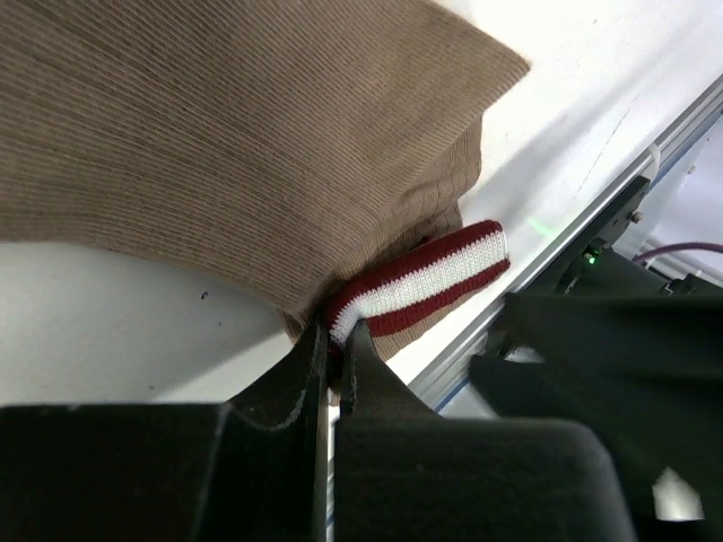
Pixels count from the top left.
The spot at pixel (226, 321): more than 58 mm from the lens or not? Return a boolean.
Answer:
True
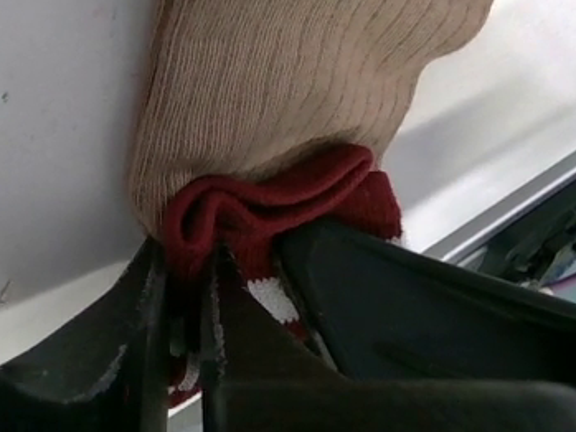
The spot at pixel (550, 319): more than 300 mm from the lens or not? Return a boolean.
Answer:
False
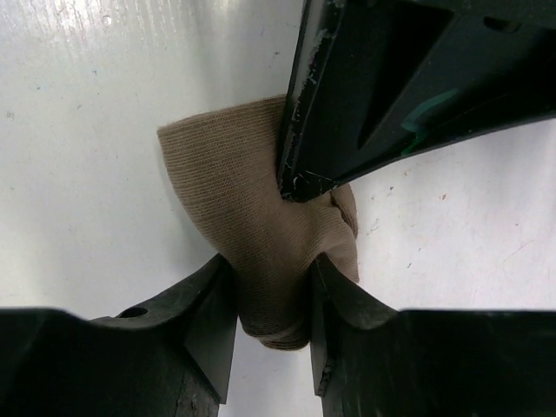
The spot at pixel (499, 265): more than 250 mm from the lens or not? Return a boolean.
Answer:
False
